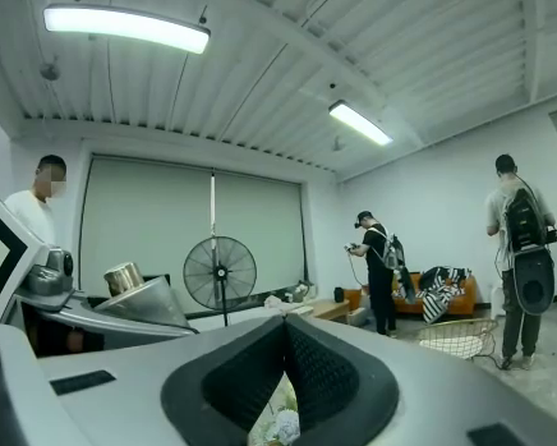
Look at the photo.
closer one? the spot at (x=164, y=220) / the spot at (x=289, y=220)
Answer:
spot at (x=164, y=220)
please estimate depth for the spot at (x=291, y=263)
(in m) Leave out the unit.
Answer:
3.34
If I'm looking through this camera, how far away is the spot at (x=127, y=208) (m)? Leave out the unit.
Answer:
2.10
